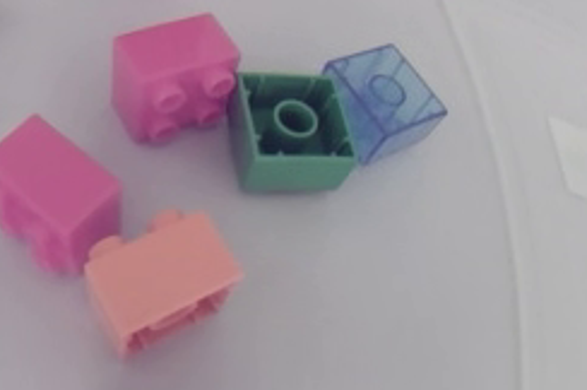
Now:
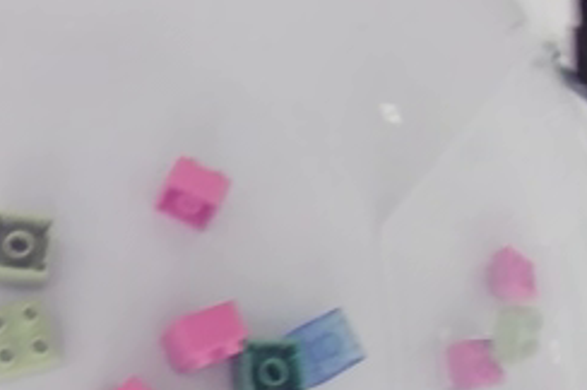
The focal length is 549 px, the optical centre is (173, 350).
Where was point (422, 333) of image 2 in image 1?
[523, 117]
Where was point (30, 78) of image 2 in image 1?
out of view
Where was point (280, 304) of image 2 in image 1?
[304, 57]
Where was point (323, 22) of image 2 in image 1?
out of view
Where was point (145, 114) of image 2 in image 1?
out of view
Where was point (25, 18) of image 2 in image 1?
out of view
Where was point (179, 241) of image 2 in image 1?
out of view
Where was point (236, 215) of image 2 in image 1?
out of view
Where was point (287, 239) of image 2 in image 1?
out of view
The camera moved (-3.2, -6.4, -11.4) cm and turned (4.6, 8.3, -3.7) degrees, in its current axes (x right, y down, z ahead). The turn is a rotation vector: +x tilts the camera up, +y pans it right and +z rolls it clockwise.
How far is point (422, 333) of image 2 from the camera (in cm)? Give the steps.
Match in image 1: (523, 117)
Lens distortion: too large to triangulate
Depth by eye ~ 32.5 cm
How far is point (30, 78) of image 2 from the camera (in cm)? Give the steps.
Match in image 1: out of view, so can't triangulate
Depth by eye ~ 30.6 cm
